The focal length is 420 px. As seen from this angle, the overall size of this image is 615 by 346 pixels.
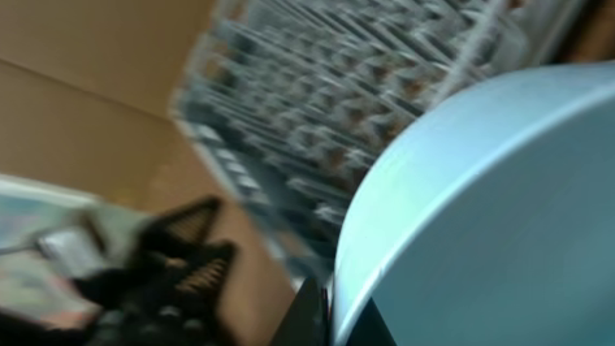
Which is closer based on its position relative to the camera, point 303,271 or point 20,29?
point 303,271

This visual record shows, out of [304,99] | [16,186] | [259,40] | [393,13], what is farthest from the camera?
[16,186]

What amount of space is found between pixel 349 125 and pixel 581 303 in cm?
33.8

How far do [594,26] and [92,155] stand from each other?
0.832 m

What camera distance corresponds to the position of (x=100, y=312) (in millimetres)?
342

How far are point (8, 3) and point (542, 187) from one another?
2.682 feet

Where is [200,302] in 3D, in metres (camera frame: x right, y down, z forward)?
(-0.078, 0.096, 0.320)

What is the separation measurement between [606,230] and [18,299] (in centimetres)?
106.6

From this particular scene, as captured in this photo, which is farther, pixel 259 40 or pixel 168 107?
pixel 168 107

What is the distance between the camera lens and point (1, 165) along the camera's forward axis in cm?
77.6

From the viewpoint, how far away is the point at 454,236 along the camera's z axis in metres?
0.132

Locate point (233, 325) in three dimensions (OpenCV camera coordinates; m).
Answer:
(-0.094, 0.197, 0.556)

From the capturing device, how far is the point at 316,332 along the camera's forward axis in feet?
0.240

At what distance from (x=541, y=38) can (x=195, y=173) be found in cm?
62.5

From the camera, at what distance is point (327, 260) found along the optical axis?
1.244 ft

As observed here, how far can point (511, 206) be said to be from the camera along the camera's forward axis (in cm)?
13.2

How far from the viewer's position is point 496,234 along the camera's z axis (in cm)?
13.5

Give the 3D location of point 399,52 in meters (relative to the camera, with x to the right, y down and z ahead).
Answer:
(0.097, -0.125, 0.431)

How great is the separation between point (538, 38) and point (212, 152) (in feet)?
1.254

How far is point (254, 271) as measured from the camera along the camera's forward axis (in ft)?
1.823

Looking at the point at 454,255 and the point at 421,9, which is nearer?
the point at 454,255

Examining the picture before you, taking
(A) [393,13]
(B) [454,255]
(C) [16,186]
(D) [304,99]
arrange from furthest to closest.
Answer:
(C) [16,186] > (D) [304,99] > (A) [393,13] > (B) [454,255]

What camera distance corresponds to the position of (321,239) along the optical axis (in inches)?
16.48
